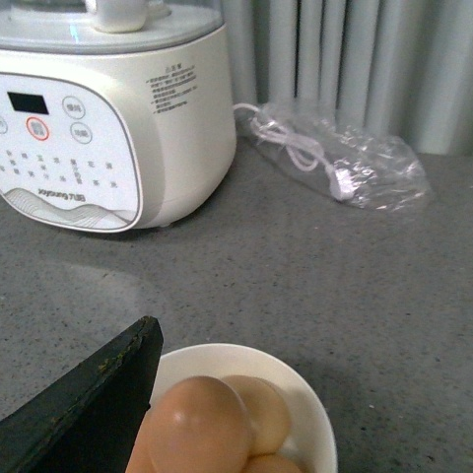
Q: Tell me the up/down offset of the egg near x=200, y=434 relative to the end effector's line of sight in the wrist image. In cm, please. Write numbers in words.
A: Down: seven centimetres
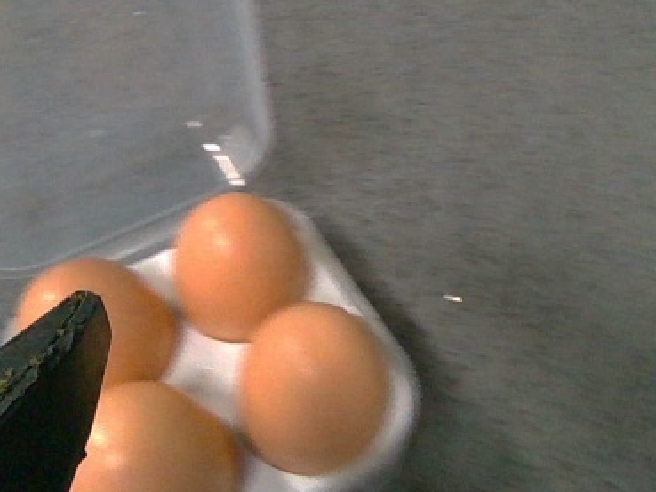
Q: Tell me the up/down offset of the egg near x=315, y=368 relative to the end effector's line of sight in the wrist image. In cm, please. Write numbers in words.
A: Down: six centimetres
